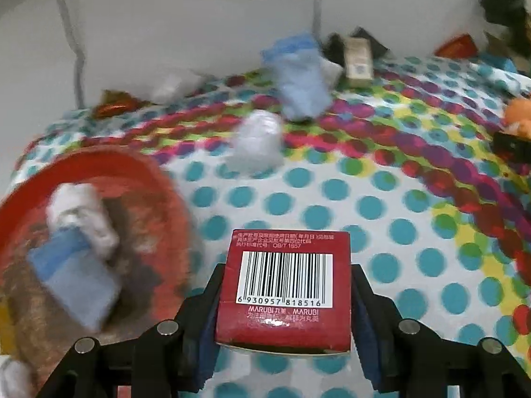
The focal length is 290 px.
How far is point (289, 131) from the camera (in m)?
0.304
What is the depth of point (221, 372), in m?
0.163
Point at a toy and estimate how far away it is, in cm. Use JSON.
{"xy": [523, 112], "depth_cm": 23.1}
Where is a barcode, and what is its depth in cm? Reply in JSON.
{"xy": [286, 287], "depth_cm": 9.2}
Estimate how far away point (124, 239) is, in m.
0.233
